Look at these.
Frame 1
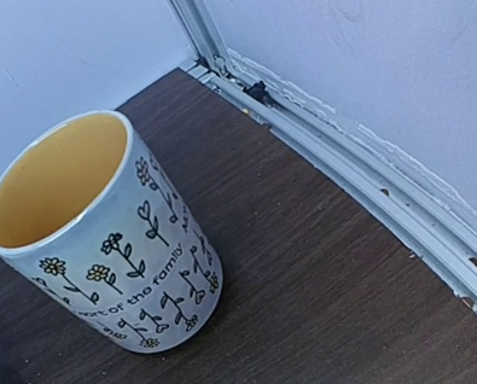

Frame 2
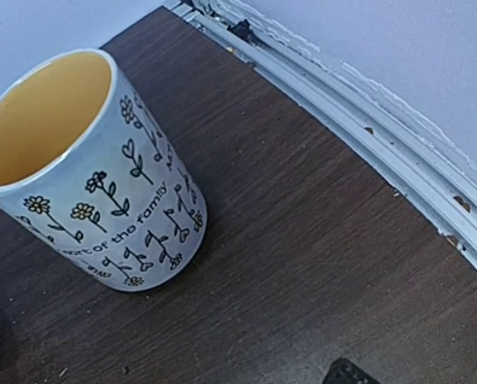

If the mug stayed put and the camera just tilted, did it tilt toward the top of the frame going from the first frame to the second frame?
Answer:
No
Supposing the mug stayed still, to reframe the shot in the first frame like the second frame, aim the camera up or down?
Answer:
Down
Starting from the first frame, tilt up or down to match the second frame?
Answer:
Down
